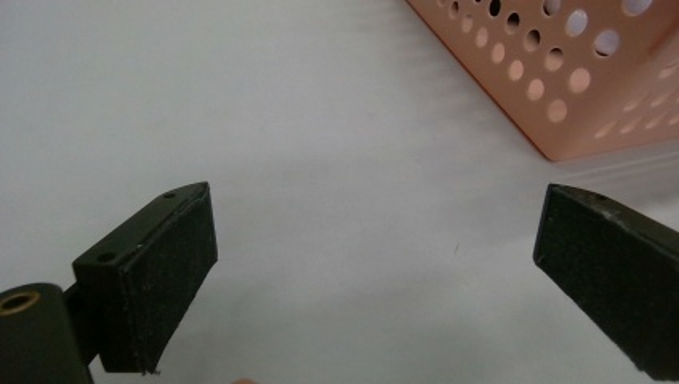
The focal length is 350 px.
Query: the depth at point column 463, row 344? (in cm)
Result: 12.0
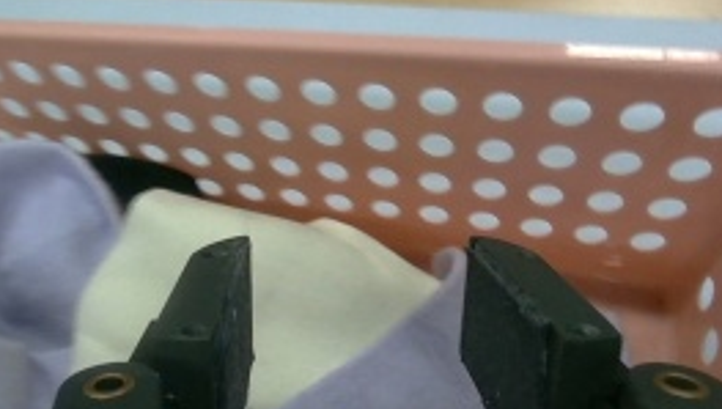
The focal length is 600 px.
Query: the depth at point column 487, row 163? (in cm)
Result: 16.1
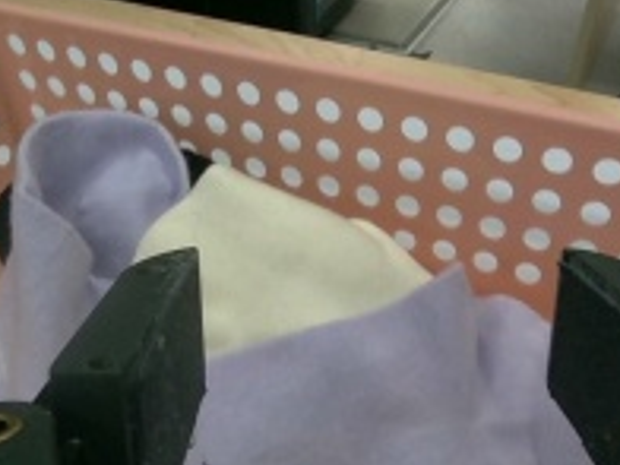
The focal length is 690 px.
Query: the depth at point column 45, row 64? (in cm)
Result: 27.8
